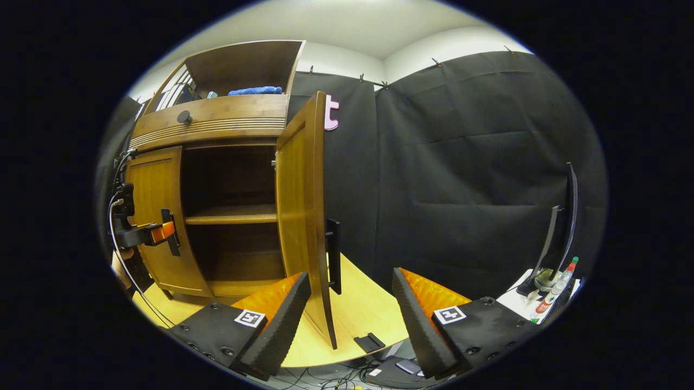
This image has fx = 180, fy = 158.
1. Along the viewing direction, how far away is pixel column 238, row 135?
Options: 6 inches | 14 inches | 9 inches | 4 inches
14 inches
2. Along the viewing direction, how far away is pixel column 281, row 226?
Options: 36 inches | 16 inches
16 inches
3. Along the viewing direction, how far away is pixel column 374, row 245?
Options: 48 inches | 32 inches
48 inches
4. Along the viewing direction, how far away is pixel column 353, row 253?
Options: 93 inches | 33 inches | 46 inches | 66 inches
46 inches
